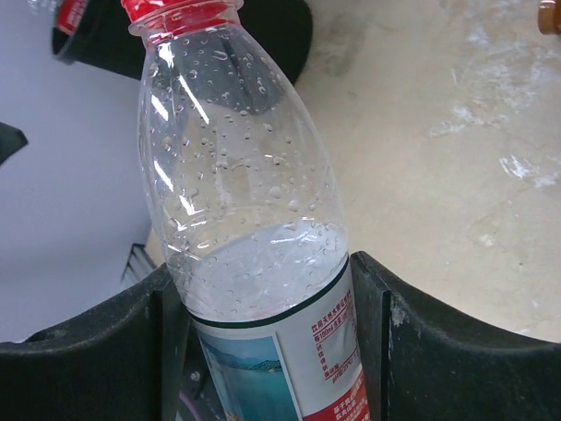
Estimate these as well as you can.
- the surface at (440, 254) / the surface at (207, 50) distance: 312 mm
- range to the surface at (37, 138): 682 mm
- camera-to-surface at (207, 50) distance: 100 mm
